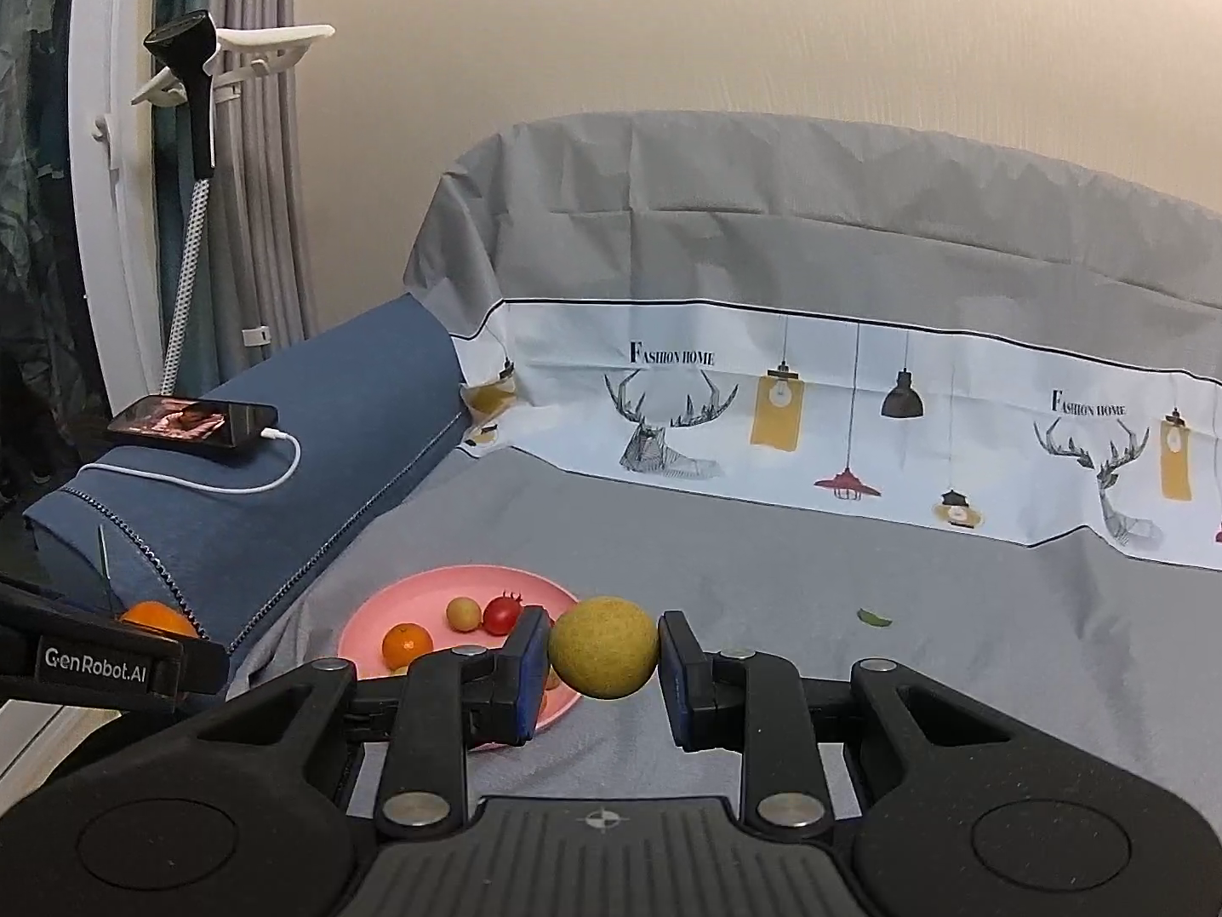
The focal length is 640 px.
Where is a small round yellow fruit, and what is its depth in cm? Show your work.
Position in the image: (603, 644)
Edge pixels: (603, 596), (603, 698)
Size in pixels = 698 - 596 = 102 px
Physical size ≈ 2.3 cm
Distance from the camera = focal length * physical size / size in pixels = 640 * 2.3 / 102 = 14.4 cm
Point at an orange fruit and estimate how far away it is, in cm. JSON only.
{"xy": [414, 636], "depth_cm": 46.1}
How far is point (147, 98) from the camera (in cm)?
70.3
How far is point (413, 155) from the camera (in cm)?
101.8
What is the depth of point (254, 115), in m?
0.895
